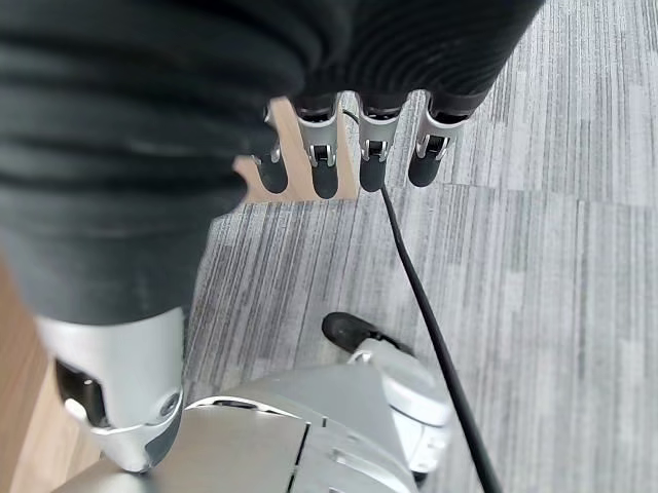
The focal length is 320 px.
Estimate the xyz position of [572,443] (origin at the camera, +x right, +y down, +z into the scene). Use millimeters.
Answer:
(410, 288, 513)

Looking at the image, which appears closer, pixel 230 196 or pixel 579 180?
pixel 230 196

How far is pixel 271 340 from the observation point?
61.7 cm

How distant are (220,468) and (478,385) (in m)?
0.58

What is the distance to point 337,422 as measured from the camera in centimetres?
13.6

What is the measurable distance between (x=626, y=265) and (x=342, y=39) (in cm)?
74.2

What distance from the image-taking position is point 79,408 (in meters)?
0.07

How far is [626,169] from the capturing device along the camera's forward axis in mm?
608

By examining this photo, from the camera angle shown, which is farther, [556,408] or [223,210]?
[556,408]

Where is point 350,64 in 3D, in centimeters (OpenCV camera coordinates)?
(0.8, -4.2, 6.9)

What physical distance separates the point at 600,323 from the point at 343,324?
0.43m

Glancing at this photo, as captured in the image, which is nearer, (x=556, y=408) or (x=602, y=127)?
(x=556, y=408)

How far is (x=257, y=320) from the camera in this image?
63.1 centimetres

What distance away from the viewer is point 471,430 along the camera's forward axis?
0.17m

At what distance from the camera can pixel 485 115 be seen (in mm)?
680

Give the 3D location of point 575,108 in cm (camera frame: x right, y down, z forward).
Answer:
(52.8, -31.2, 65.5)

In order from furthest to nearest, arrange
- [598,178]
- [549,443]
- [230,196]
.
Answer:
[598,178], [549,443], [230,196]

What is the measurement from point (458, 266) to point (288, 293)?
327mm

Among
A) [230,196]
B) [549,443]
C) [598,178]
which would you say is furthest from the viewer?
[598,178]

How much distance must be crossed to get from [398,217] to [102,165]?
0.65 m

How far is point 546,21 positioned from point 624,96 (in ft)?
0.79

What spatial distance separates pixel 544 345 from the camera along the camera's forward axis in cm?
55.5

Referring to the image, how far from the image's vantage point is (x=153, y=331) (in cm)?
6.2
